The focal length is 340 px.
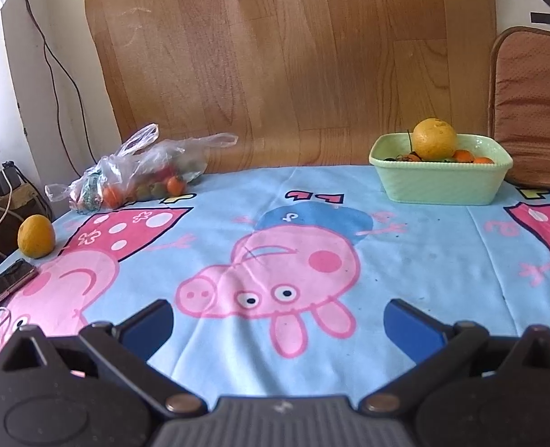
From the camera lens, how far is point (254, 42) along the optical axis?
517 mm

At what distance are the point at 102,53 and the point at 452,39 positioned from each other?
688 mm

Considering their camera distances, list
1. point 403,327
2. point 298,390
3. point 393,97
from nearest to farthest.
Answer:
point 403,327
point 298,390
point 393,97

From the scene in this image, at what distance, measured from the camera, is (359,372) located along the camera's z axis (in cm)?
19.0

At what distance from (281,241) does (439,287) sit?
166mm

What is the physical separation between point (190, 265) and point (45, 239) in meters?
0.265

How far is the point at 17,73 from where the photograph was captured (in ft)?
1.758

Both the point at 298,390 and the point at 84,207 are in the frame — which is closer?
the point at 298,390

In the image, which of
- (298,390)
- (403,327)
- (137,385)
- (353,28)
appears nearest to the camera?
(137,385)

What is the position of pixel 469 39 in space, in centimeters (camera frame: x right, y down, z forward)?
(30.6, -29.2, 40.7)

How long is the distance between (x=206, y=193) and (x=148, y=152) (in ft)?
0.448

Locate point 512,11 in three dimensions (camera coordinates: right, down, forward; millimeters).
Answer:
(384, -348, 359)

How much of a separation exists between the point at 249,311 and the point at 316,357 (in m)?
0.072

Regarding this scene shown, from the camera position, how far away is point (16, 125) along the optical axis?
0.586 m

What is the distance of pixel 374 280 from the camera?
0.266 metres

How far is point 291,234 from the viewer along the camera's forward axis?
1.167 ft

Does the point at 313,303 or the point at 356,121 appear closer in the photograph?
the point at 313,303

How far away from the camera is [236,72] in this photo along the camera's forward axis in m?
0.558

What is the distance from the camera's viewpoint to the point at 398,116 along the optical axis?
1.714 feet

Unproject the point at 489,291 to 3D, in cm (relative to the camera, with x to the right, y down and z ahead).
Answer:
(16.7, 5.3, 22.0)

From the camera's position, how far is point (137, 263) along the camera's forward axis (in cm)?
35.4

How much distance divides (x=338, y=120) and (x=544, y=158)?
0.367m

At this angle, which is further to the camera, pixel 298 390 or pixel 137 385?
pixel 298 390
